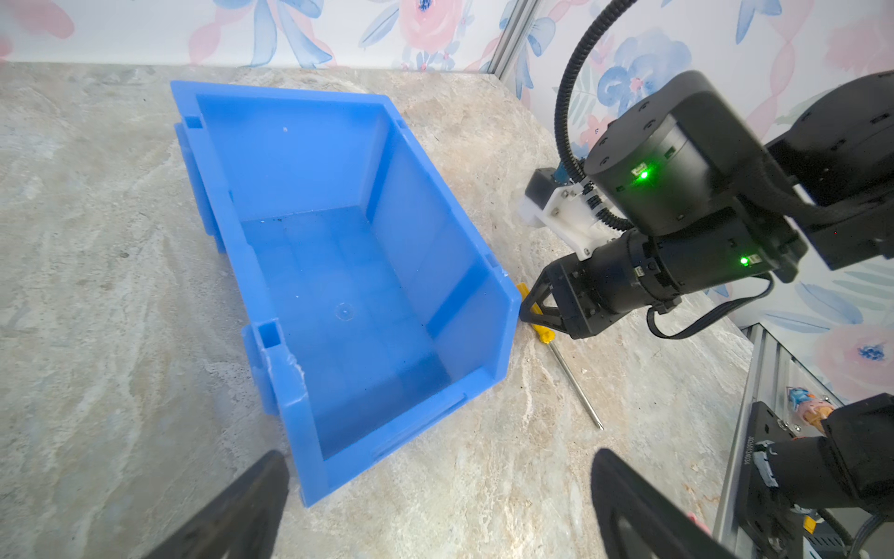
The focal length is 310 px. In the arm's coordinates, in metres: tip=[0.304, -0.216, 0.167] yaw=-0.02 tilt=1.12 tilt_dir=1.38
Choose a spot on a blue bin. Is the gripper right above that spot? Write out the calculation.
Blue bin: at (380, 296)
Where the gripper would land: (359, 502)
Error right in the image ≈ -0.004 m
Error up in the image ≈ 0.152 m
Image right, in the arm's axes = (cos(yaw), sin(yaw)) = (cos(-0.02), sin(-0.02)) = (1.000, -0.020)
Image up, in the arm's axes = (-sin(yaw), cos(yaw)) = (0.020, 1.000)
Move = error right * image right + error up * image up = -0.004 * (1.000, -0.020) + 0.152 * (0.020, 1.000) = (-0.001, 0.152) m
Target = tip + move = (0.304, -0.216) + (-0.001, 0.152) = (0.303, -0.064) m
Distance to move = sqrt((-0.001)^2 + 0.152^2) = 0.152 m
Lined up (within 0.02 m)? 0.152 >= 0.02, so no
